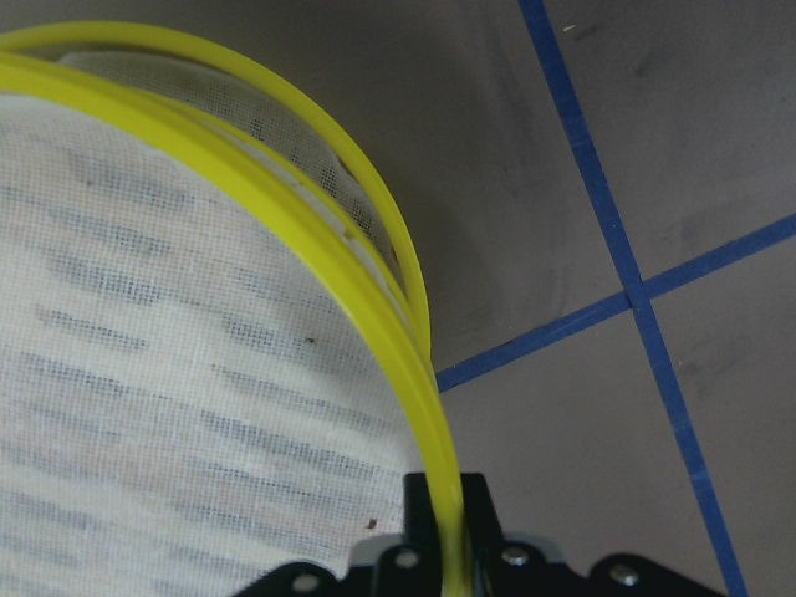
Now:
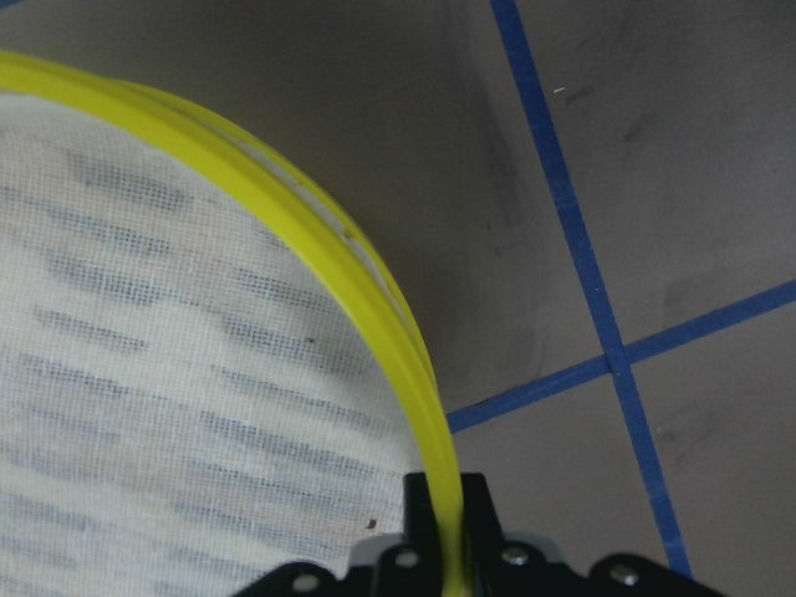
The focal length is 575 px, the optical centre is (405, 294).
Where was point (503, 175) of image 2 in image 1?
[517, 116]
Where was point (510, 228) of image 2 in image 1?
[526, 168]
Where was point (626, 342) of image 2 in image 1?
[645, 277]
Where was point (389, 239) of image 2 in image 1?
[408, 185]
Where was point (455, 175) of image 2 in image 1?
[470, 119]
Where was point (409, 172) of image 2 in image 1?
[425, 117]
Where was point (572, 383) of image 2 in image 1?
[594, 321]
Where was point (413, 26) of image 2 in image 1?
out of view
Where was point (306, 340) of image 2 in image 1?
moved
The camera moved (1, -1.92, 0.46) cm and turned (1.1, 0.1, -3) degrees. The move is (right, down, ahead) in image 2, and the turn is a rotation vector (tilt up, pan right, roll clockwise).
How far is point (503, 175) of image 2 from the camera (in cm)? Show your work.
Match in image 1: (517, 116)
Lens distortion: small
Without the rotation = (517, 116) rotated by (-1.1, -0.1, 3) degrees = (524, 134)
Disparity in y = 134 - 175 = -41 px
Pixels from centre = 134 - 294 = -160 px
Depth = (focal length * move down - pixels from centre * move ahead) / disparity = (575 * (-1.92) - (-160) * 0.46) / (-41) = (-1104 - (-73.6)) / (-41) = -1030.4 / (-41) = 25.1 cm
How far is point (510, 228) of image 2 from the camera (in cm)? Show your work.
Match in image 1: (526, 168)
Lens distortion: small
Without the rotation = (526, 168) rotated by (-1.1, -0.1, 3) degrees = (531, 186)
Disparity in y = 186 - 228 = -42 px
Pixels from centre = 186 - 294 = -108 px
Depth = (focal length * move down - pixels from centre * move ahead) / disparity = (575 * (-1.92) - (-108) * 0.46) / (-42) = (-1104 - (-49.68)) / (-42) = -1054.32 / (-42) = 25.1 cm
